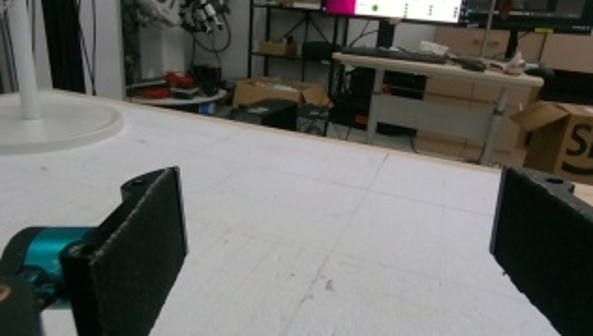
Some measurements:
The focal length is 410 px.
- lens-to-spot at column 481, row 6 distance: 1.697m
- lens-to-spot at column 485, row 310 distance: 0.242m
- lens-to-spot at column 503, row 74 distance: 1.494m
- lens-to-spot at column 380, row 199 distance: 0.380m
